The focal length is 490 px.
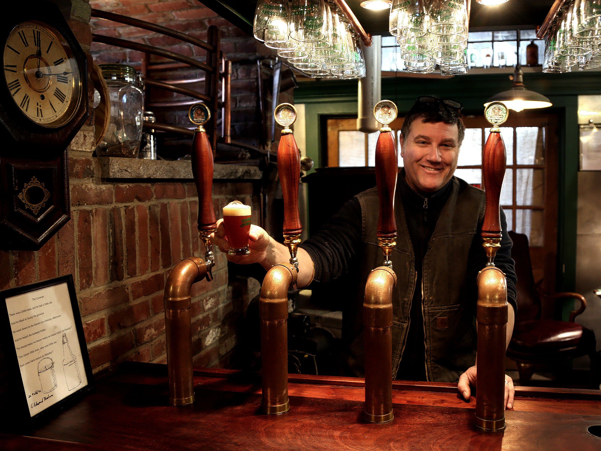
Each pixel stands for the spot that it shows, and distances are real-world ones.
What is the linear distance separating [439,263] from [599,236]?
3.37m

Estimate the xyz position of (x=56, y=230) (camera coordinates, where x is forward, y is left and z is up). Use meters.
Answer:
(1.07, 0.54, -0.01)

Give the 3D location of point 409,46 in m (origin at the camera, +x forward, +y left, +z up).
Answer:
(1.28, -0.29, 0.47)

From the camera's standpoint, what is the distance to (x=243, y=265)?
2035mm

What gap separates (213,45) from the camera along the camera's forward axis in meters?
2.06

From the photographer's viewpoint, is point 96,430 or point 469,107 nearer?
point 96,430

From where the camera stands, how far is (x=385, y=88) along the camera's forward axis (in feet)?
14.5

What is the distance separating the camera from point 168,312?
103cm

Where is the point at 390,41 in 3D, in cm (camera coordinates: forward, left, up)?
(446, -83, 169)

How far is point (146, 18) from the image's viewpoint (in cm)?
281

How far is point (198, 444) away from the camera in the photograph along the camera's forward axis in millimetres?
850

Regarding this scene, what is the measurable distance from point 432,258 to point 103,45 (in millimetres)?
2311

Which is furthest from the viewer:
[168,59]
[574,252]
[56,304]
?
[574,252]

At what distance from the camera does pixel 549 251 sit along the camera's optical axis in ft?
14.3

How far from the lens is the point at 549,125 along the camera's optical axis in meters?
4.33

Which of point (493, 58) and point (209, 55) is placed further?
point (493, 58)

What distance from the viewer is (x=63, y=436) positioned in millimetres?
895

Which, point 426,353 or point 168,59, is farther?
point 168,59

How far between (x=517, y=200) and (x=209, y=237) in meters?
3.99

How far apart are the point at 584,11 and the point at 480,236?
29.4 inches

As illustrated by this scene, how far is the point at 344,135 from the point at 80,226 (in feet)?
12.1

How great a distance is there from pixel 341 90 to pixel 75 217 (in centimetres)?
366

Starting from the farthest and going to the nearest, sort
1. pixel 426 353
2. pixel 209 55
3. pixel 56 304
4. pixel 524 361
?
pixel 524 361 → pixel 209 55 → pixel 426 353 → pixel 56 304
